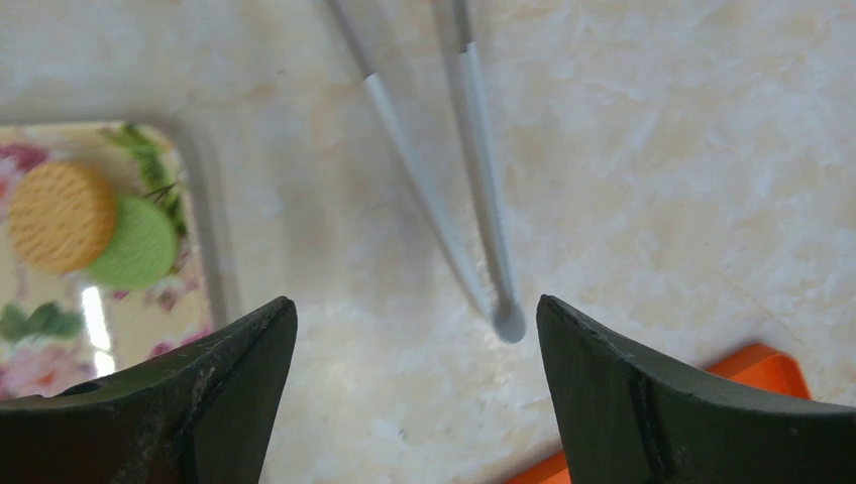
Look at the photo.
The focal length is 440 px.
> In a 180-degree rotated copy of this photo, is the gripper to the right of the orange cookie?
no
> Does the orange cookie come after or before the image centre in a left-to-right scan?
before
